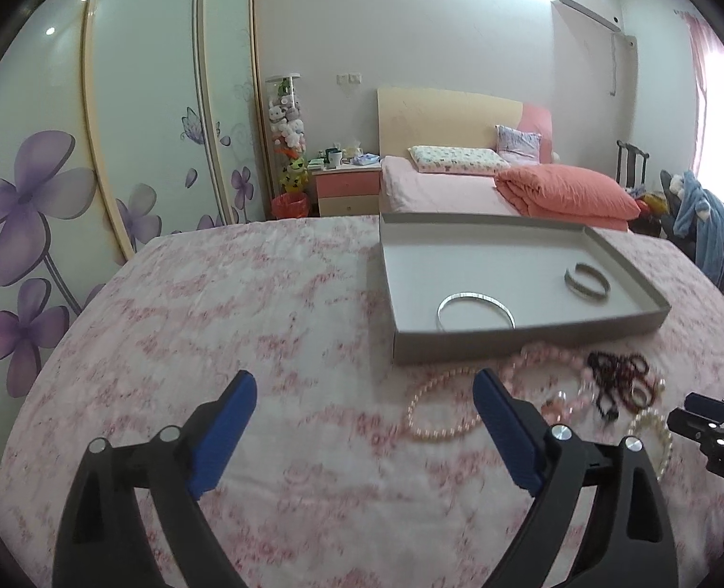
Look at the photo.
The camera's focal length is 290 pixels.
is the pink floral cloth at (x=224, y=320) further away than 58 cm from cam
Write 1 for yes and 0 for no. 0
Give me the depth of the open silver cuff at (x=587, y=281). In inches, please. 11
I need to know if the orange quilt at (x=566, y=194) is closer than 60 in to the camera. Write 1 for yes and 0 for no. 1
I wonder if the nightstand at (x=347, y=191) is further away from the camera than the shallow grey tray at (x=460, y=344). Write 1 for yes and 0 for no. 1
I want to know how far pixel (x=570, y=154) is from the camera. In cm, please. 195
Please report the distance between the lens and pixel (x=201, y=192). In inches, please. 47
